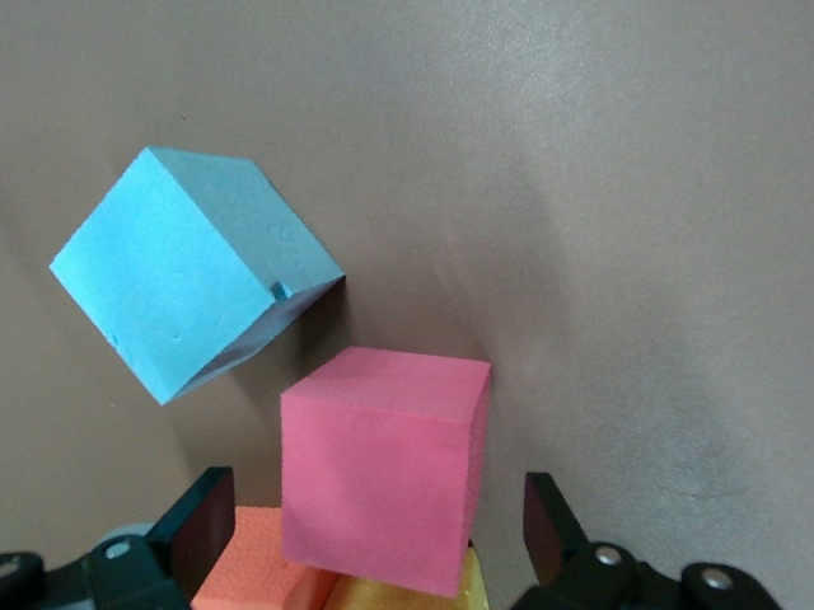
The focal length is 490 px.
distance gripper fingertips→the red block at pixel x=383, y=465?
I estimate 2.1 cm.

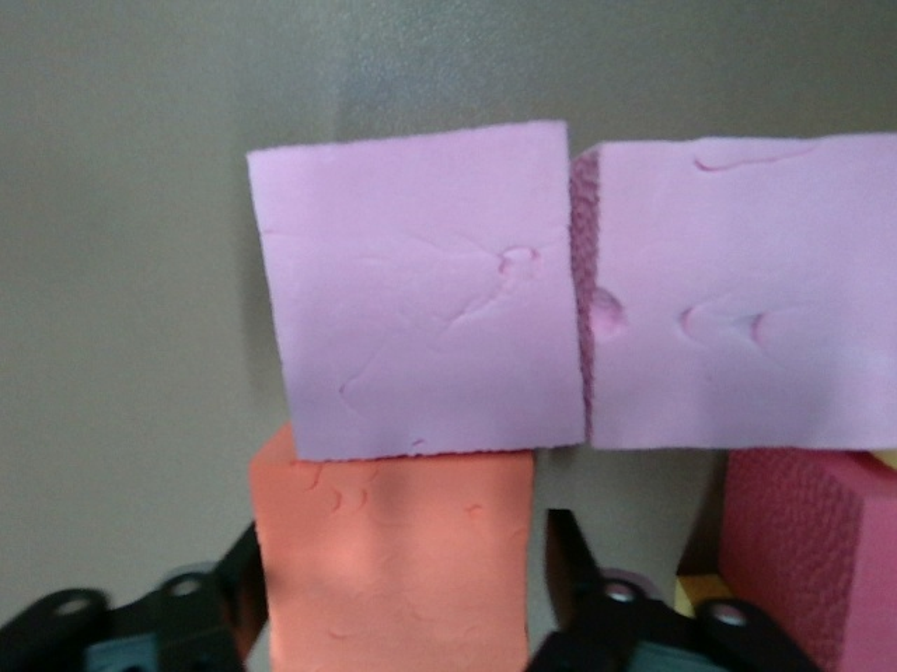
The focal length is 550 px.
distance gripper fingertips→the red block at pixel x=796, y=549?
I estimate 10.1 cm.

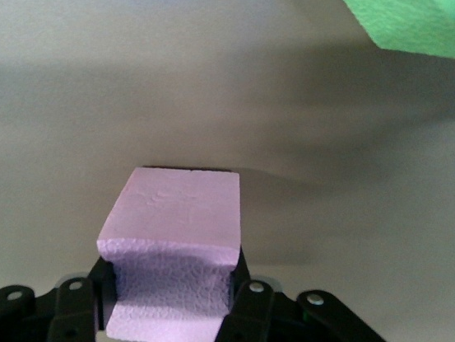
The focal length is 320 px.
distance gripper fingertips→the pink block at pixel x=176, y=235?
I estimate 4.6 cm.

